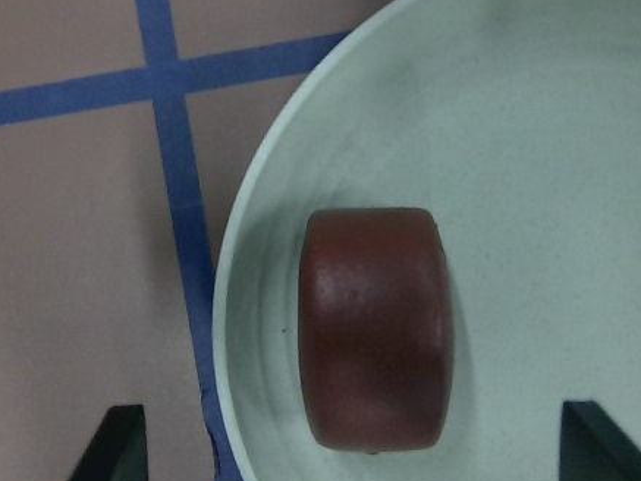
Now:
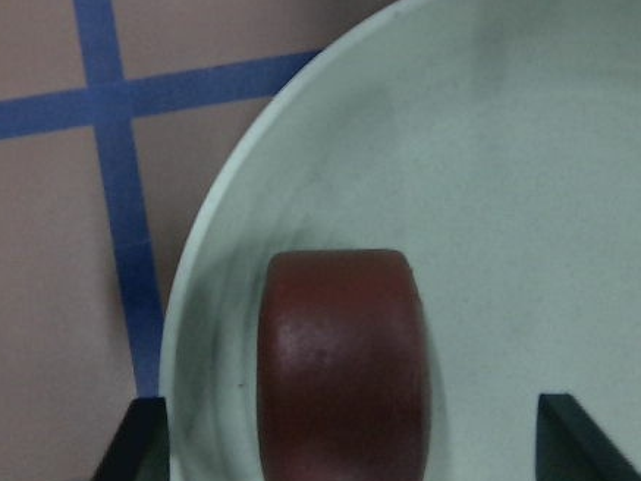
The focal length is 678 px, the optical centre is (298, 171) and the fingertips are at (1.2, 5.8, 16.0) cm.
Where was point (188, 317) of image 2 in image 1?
[237, 268]
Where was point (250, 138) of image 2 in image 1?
[290, 107]
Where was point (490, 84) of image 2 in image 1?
[508, 59]
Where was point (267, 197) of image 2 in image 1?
[307, 162]
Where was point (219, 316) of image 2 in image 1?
[264, 267]
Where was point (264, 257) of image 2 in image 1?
[304, 215]
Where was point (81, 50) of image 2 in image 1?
[141, 34]
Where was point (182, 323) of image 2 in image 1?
[232, 274]
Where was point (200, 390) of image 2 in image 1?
[248, 332]
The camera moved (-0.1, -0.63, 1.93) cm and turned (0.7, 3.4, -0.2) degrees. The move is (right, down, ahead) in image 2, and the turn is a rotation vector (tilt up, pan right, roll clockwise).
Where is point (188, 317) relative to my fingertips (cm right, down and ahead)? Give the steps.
Same point in image 1: (237, 268)
Lens distortion: small
Corrected for the turn = (237, 268) rotated by (-0.7, -3.4, 0.2) degrees = (196, 277)
Parallax in y = 277 - 317 = -40 px
Pixels from centre = 277 - 171 = 106 px
Depth = (focal length × move down - pixels from centre × move ahead) / parallax = (678 × (-0.63) - 106 × 1.93) / (-40) = (-427.14 - 204.58) / (-40) = -631.72 / (-40) = 15.8 cm
Right of the camera = (x - centre x) × depth / focal length = (188 - 298) × 15.8 / 678 = -2.6 cm
Down from the camera = (y - centre y) × depth / focal length = (317 - 171) × 15.8 / 678 = 3.4 cm
From the fingertips = (right, down, depth) - fingertips = (-2.6, 3.4, 15.8) - (1.2, 5.8, 16.0) = (-3.8, -2.4, -0.2) cm
Is that point where the fingertips would close? no
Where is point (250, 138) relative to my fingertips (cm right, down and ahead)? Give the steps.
Same point in image 1: (290, 107)
Lens distortion: small
Corrected for the turn = (290, 107) rotated by (-0.7, -3.4, 0.2) degrees = (250, 115)
Parallax in y = 115 - 138 = -23 px
Pixels from centre = 115 - 171 = -56 px
Depth = (focal length × move down - pixels from centre × move ahead) / parallax = (678 × (-0.63) - (-56) × 1.93) / (-23) = (-427.14 - (-108.08)) / (-23) = -319.06 / (-23) = 13.9 cm
Right of the camera = (x - centre x) × depth / focal length = (250 - 298) × 13.9 / 678 = -1.0 cm
Down from the camera = (y - centre y) × depth / focal length = (138 - 171) × 13.9 / 678 = -0.7 cm
From the fingertips = (right, down, depth) - fingertips = (-1.0, -0.7, 13.9) - (1.2, 5.8, 16.0) = (-2.2, -6.5, -2.1) cm
Is that point where the fingertips would close? no
